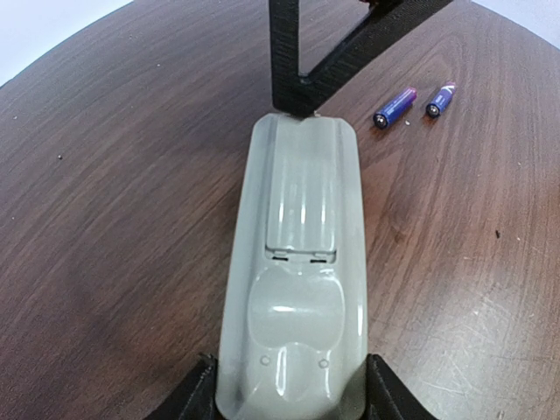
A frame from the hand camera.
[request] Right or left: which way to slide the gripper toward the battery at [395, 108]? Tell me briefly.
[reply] Right, as far as I can tell.
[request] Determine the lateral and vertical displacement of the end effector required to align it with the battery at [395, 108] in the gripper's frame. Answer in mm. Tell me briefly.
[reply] You'd move 61 mm right and 81 mm up.
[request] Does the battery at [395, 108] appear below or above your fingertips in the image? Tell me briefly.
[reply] The battery at [395, 108] appears above the fingertips in the image.
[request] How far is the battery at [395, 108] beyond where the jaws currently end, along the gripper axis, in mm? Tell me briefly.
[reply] That'd be 107 mm.
